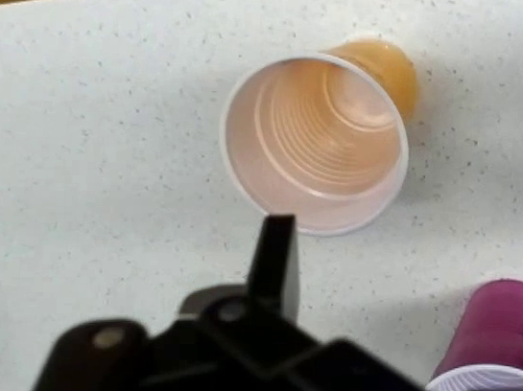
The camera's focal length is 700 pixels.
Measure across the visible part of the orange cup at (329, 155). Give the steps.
Actual size ~ 9.0 cm
Opposite edges: (245, 79), (386, 207)
Size in pixels = sqrt((386 - 245)**2 + (207 - 79)**2) = 190 px
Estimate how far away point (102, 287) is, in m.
0.55
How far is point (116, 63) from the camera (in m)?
0.48
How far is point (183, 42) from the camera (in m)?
0.46
